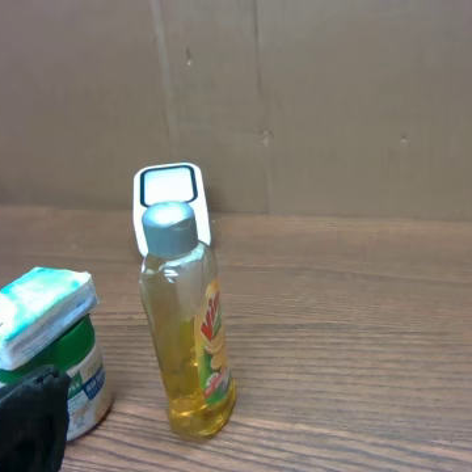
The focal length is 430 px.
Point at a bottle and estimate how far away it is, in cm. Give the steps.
Position in the image: (180, 282)
Edges: (149, 325), (220, 314)
Apparent span = sqrt((220 - 149)^2 + (325 - 314)^2) = 72 px
Actual span ≈ 4.4 cm
Depth = focal length * actual span / apparent span = 430 * 4.4 / 72 = 26.3 cm
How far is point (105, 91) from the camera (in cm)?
63.1
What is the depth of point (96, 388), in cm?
30.2
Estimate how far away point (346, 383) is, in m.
0.34
